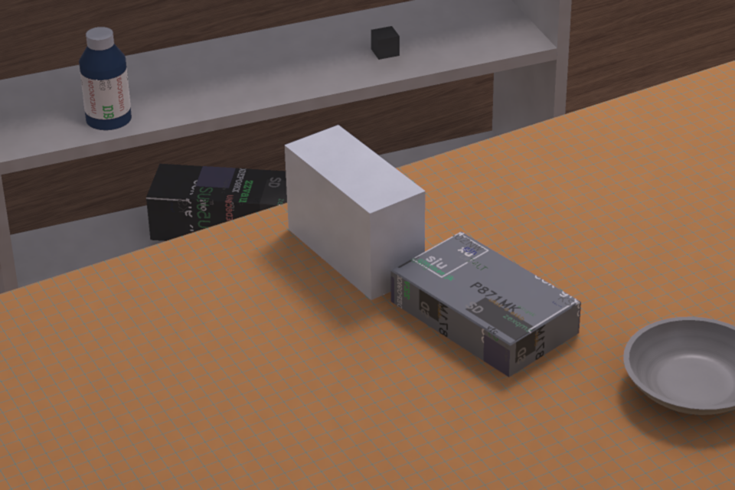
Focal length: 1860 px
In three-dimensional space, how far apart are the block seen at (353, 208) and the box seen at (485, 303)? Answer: ~4in.
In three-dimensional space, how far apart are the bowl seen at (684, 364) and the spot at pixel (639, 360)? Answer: ~1in.
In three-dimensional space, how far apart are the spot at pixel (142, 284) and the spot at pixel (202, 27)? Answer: ~69in.
